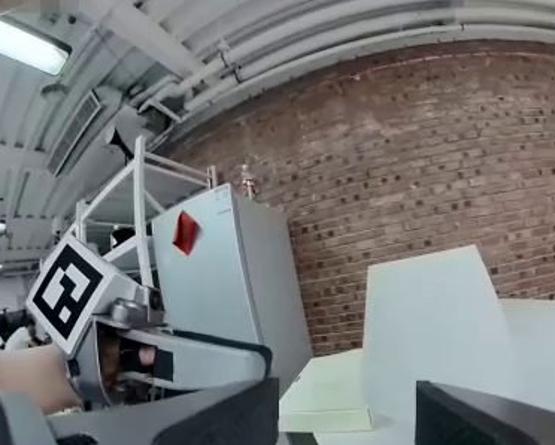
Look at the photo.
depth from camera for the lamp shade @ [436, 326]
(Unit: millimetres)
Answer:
Depth: 192 mm.
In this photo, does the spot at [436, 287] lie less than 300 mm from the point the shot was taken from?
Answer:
Yep
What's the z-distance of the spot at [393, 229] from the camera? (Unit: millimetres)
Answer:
1209 mm from the camera.
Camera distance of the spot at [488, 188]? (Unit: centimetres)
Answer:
Looks like 96.9 cm.
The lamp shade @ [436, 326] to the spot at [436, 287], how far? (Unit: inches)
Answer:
I get 1.8 in.
